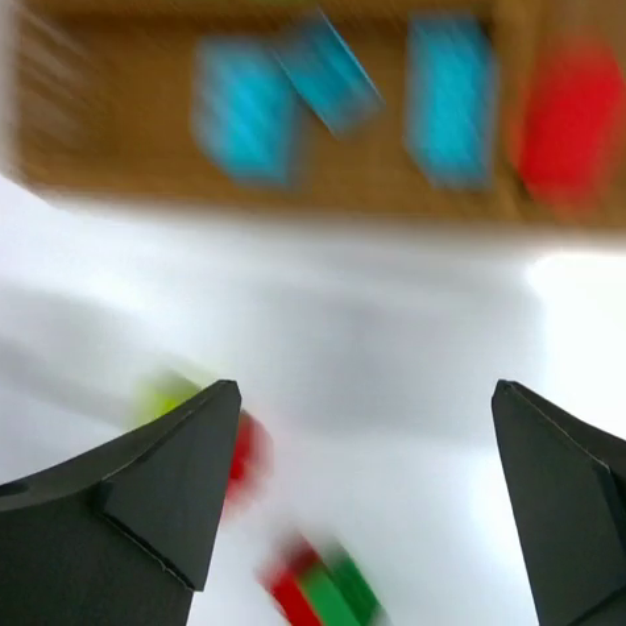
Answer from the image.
If the brown woven tray at 106,59 slid sideways at a constant speed, which way, left or right, would get it out of the photo later?
right
Laying a cloth over one half of the frame, left or right, which half leaves the part of the brown woven tray at 106,59 covered?
left
